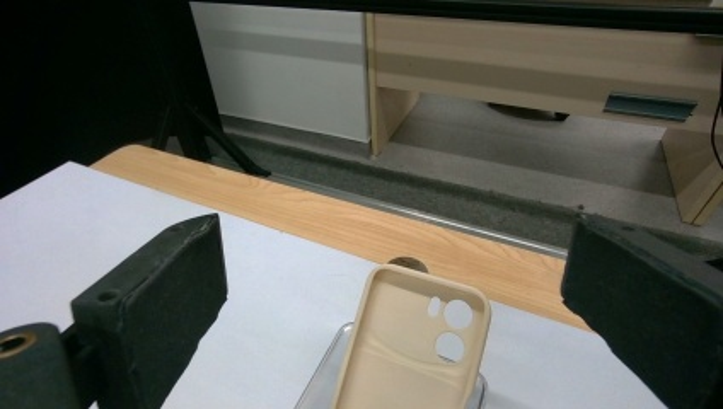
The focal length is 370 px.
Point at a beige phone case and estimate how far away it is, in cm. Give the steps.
Pixel: (415, 319)
Edges: (353, 333), (478, 367)
Apparent size = √((478 − 353)² + (367 − 333)²) = 130 px
Real size ≈ 8.0 cm
Depth = focal length × real size ÷ apparent size = 370 × 8.0 ÷ 130 = 22.8 cm
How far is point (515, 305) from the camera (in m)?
0.362
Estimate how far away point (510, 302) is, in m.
0.366
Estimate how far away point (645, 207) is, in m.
1.338
